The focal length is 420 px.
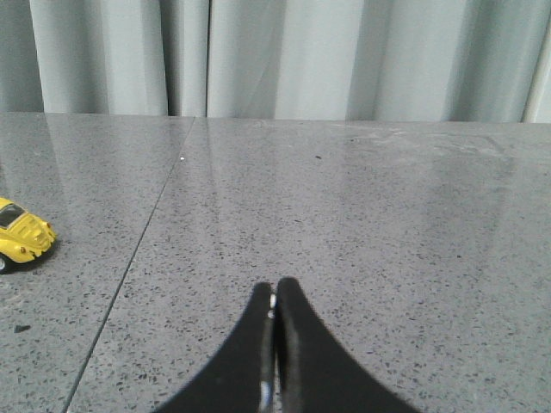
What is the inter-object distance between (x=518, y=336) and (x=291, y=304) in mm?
203

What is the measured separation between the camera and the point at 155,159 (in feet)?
1.588

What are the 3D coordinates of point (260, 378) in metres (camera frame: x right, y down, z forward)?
(-0.002, 0.030, 0.070)

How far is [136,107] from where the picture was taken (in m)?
0.674

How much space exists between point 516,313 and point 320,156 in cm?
30.2

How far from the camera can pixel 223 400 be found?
6.3 cm

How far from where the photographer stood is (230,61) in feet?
2.097

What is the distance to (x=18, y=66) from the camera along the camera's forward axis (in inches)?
26.25

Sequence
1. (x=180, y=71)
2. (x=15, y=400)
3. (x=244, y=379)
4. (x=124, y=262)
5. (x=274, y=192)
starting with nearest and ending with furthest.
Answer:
(x=244, y=379) < (x=15, y=400) < (x=124, y=262) < (x=274, y=192) < (x=180, y=71)

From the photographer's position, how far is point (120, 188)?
40.7 centimetres

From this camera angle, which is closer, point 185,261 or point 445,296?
point 445,296

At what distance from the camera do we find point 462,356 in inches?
8.83

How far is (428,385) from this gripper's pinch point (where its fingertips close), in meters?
0.129

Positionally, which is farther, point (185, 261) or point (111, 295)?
point (185, 261)

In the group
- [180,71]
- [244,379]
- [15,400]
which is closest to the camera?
[244,379]

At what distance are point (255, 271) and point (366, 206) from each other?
0.147m

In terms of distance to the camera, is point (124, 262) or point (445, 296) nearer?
point (445, 296)

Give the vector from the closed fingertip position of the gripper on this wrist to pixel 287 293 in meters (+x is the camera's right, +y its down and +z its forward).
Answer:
(0.000, -0.008, -0.014)

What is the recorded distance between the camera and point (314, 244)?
12.70 inches

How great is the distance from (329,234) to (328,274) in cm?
5.6

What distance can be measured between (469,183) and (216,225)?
27.9cm

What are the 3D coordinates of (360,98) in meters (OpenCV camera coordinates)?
(0.142, -0.159, 0.689)

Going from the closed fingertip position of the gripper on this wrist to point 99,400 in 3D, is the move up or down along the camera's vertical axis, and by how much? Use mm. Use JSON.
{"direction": "down", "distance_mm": 60}

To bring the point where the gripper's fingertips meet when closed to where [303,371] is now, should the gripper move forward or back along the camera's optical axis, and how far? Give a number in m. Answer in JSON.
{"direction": "back", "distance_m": 0.045}

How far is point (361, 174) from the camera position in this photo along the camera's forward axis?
0.467m

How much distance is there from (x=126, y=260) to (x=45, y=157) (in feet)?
0.817

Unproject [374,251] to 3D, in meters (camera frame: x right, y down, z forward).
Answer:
(0.076, 0.041, 0.318)
